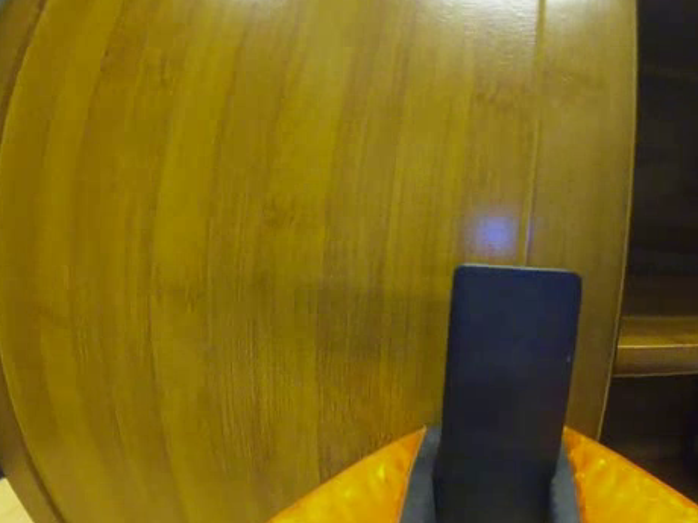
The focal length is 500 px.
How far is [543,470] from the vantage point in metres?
0.11

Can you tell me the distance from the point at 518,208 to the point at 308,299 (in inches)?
2.83

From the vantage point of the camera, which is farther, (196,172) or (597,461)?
(196,172)

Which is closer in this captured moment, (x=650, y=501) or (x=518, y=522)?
(x=650, y=501)

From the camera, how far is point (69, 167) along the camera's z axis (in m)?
0.16

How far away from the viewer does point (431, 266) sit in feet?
0.47

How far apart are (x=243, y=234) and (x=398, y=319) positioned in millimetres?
57

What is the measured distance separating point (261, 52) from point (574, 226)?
118 millimetres

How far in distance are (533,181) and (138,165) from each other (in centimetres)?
13.2

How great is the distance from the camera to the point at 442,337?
147 millimetres

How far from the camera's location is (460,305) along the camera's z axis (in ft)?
0.36

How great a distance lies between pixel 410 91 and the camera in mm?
139

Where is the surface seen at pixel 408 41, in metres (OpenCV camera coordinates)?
(0.015, -0.077, 0.137)

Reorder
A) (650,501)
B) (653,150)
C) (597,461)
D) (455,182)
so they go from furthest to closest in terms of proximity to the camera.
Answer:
(653,150) > (455,182) > (597,461) > (650,501)

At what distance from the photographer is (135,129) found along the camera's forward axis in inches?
6.12

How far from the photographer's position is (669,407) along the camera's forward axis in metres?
0.46

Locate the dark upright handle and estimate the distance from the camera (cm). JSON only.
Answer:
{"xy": [507, 387], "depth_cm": 10.8}

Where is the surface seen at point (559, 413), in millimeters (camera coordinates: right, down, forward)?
(48, 43, 105)
